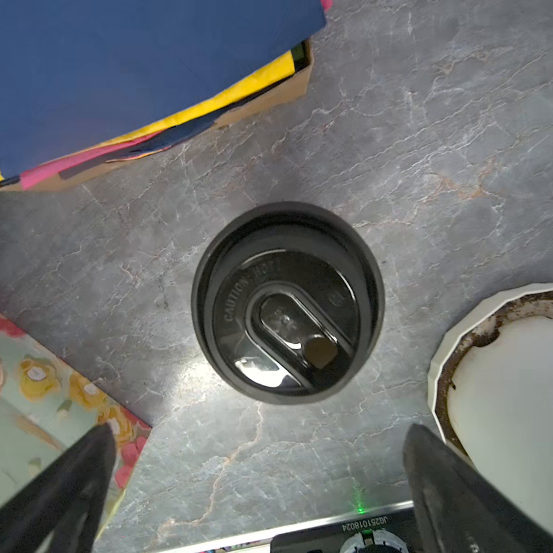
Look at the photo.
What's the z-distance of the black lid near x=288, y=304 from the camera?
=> Somewhere near 131 millimeters.
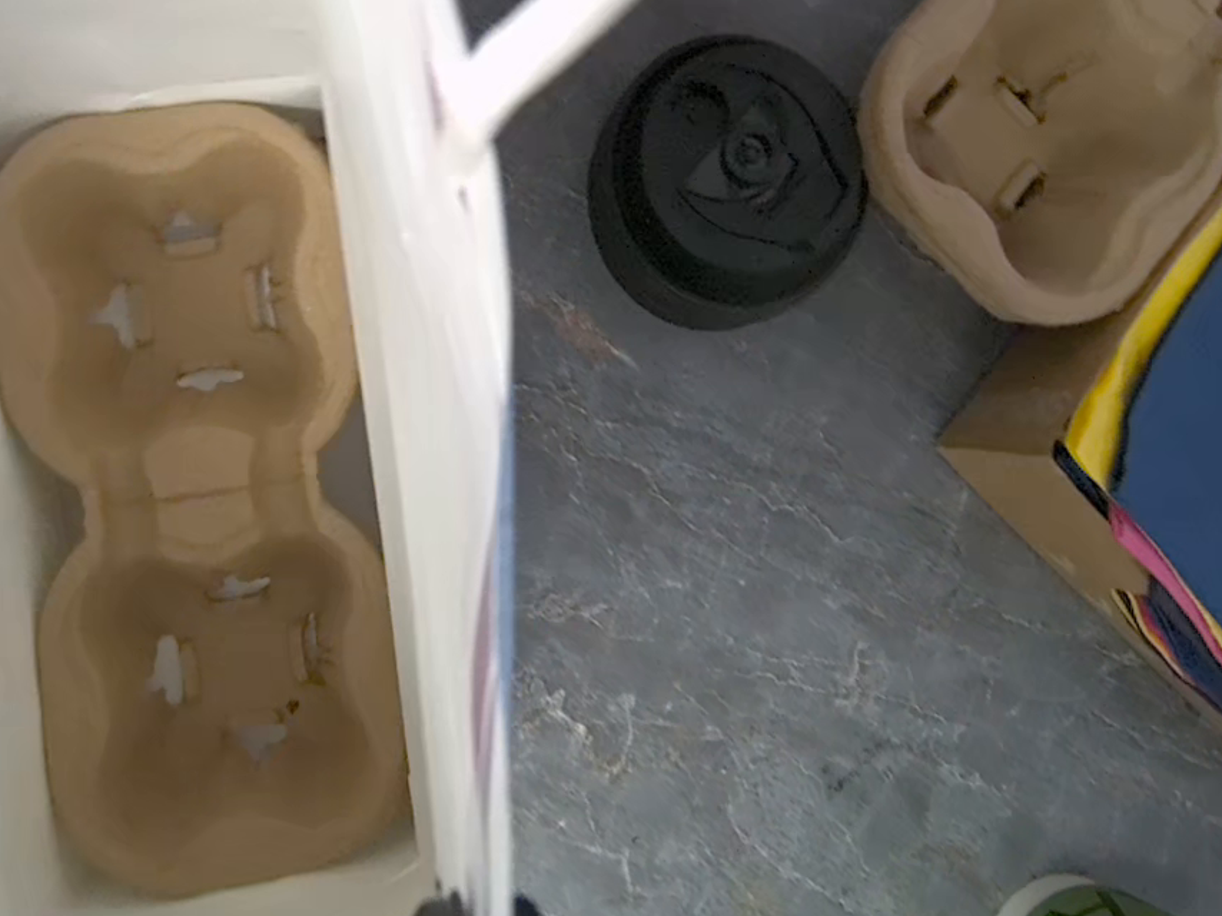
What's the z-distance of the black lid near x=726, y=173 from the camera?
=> Somewhere near 305 millimeters.
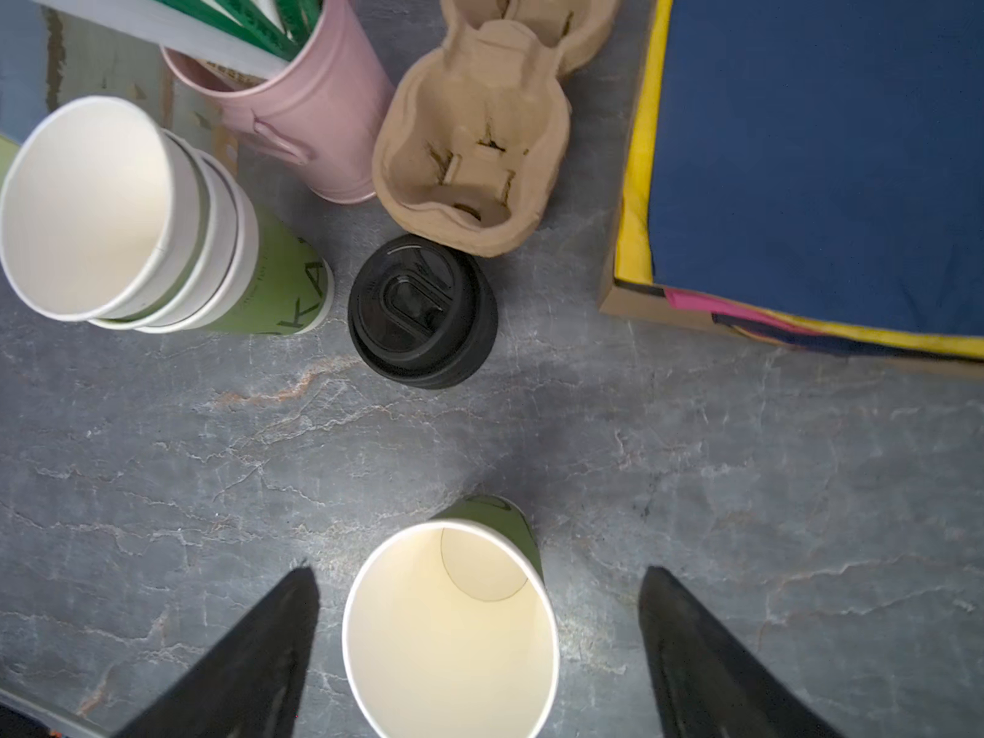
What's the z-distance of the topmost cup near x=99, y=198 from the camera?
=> Somewhere near 190 millimeters.
